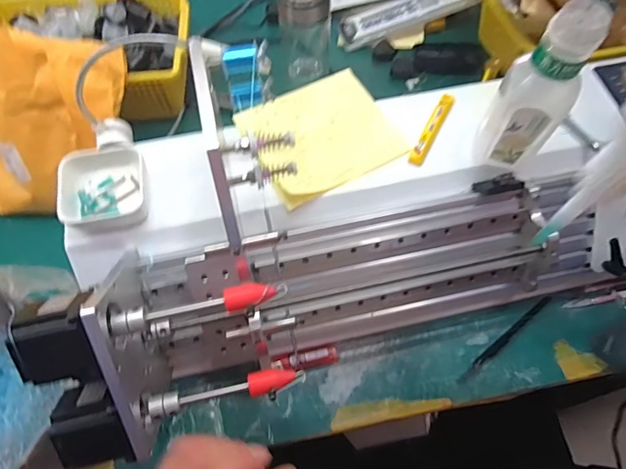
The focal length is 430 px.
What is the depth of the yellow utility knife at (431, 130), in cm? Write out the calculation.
Edges: (450, 94), (412, 165)
Physical span across the line of sight ≈ 8.8 cm
Span in pixels = √((450 - 412)² + (165 - 94)²) = 81 px
Depth = focal length · physical span / span in pixels = 430 · 8.8 / 81 = 46.7 cm
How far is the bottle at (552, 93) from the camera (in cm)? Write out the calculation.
Edges: (586, 0), (501, 167)
Physical span across the line of sight ≈ 17.3 cm
Span in pixels = √((586 - 501)² + (167 - 0)²) = 187 px
Depth = focal length · physical span / span in pixels = 430 · 17.3 / 187 = 39.8 cm
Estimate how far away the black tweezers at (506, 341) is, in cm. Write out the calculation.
Edges: (459, 382), (550, 296)
Physical span across the line of sight ≈ 14.5 cm
Span in pixels = √((550 - 459)² + (382 - 296)²) = 125 px
Depth = focal length · physical span / span in pixels = 430 · 14.5 / 125 = 49.9 cm
